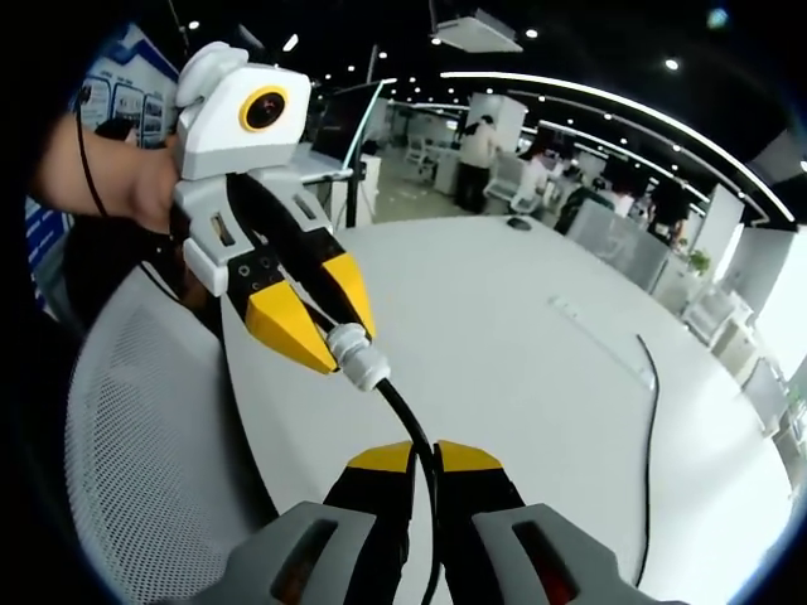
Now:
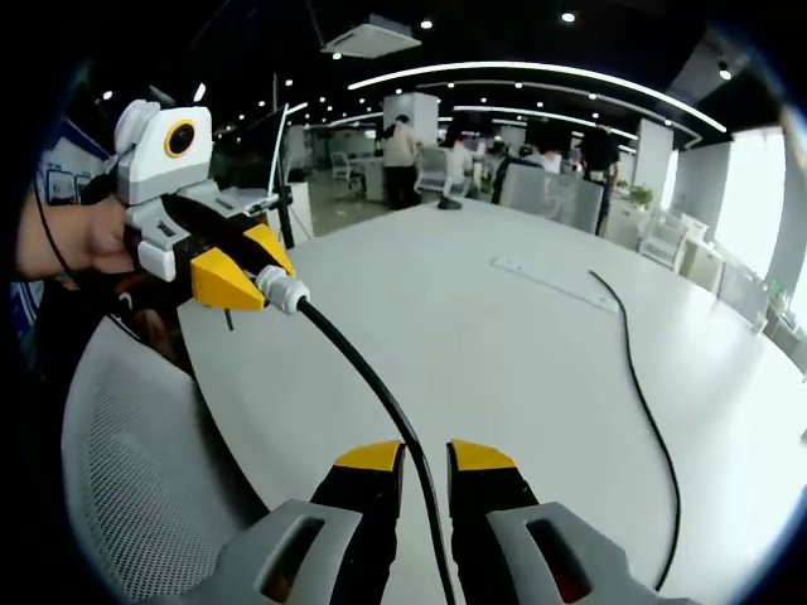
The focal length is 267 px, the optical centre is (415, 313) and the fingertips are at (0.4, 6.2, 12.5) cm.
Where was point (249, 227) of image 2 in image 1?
[330, 256]
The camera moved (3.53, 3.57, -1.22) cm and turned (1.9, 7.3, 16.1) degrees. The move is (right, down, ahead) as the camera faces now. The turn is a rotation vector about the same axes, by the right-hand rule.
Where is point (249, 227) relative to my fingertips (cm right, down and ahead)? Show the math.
Same point in image 1: (330, 256)
Lens distortion: too large to triangulate
Depth ≈ 14.3 cm
Right of the camera ≈ -10.9 cm
Down from the camera ≈ -5.6 cm
Offset = (right, down, depth) - fingertips = (-10.9, -5.6, 14.3) - (0.4, 6.2, 12.5) = (-11.3, -11.8, 1.8) cm
Would the fingertips close on that exact spot? no
